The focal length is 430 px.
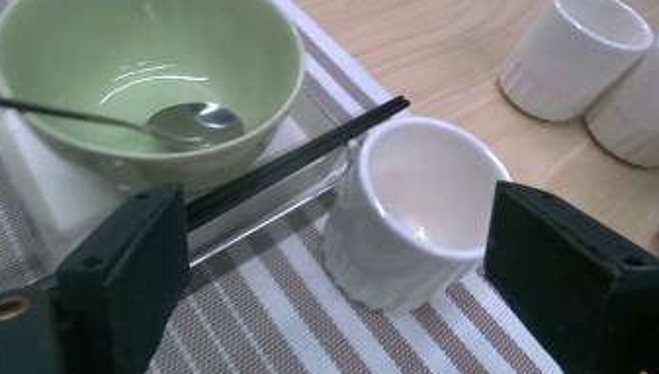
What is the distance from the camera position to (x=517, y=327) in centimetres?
21.5

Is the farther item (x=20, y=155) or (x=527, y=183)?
(x=527, y=183)

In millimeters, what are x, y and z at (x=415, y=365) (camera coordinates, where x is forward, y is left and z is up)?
(192, -38, -79)

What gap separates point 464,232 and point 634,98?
169mm

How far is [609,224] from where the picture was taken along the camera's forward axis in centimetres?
27.1

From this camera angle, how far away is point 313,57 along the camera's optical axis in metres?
0.290

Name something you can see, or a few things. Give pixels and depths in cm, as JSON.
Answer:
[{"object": "white cup", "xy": [413, 210], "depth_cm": 22.4}, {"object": "striped mat", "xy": [292, 347], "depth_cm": 18.2}, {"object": "green bowl", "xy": [145, 53], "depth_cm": 21.7}, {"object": "spoon", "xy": [196, 122], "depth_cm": 20.6}]

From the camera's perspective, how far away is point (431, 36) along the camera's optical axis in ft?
1.111

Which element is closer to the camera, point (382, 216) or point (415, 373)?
point (382, 216)

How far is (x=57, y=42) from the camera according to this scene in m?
0.179

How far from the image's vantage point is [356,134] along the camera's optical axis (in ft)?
0.754

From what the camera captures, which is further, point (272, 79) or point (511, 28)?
point (511, 28)

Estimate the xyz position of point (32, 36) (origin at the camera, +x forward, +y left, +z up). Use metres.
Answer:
(0.166, 0.124, 0.063)

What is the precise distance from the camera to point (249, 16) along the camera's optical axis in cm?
20.6

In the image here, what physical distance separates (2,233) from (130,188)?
0.071 m

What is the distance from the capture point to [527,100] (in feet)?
0.987

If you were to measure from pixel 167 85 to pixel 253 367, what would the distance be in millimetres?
152

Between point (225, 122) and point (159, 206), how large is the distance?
0.141 m
